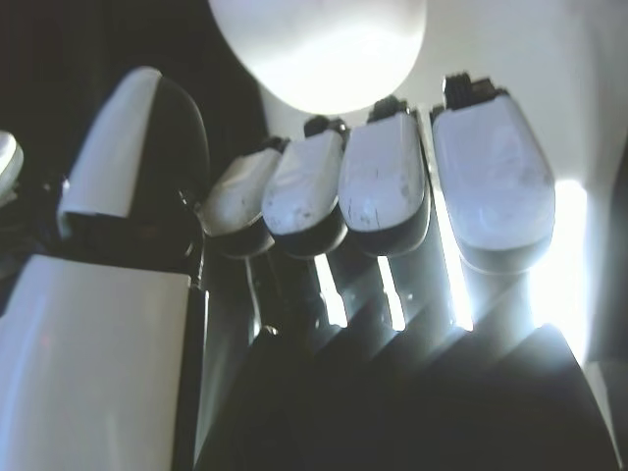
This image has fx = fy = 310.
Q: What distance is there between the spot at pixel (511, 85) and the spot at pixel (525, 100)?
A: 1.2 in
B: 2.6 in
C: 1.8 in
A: A: 1.2 in
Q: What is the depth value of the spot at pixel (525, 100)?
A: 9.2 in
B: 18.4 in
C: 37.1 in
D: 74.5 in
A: B: 18.4 in
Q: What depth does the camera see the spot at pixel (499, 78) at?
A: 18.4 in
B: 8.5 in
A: A: 18.4 in
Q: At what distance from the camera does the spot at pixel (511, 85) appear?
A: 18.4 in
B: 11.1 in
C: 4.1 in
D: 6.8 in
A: A: 18.4 in
